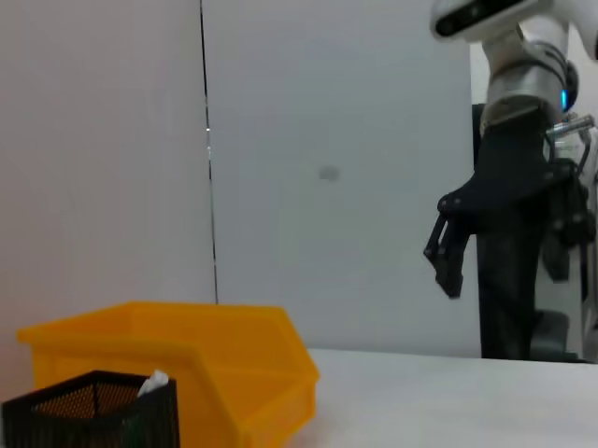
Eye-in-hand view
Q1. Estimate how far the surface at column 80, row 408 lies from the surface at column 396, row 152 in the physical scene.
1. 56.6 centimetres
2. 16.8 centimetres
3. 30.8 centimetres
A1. 1

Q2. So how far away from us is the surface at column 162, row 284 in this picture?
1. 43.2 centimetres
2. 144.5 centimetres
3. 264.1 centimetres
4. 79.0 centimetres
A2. 4

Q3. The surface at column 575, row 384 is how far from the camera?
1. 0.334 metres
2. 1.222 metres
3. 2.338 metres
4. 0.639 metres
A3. 4

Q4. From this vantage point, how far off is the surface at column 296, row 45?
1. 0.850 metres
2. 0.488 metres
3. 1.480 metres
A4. 1

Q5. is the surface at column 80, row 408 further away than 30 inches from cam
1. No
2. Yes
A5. 1

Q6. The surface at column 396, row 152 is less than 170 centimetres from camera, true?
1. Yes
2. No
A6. 1

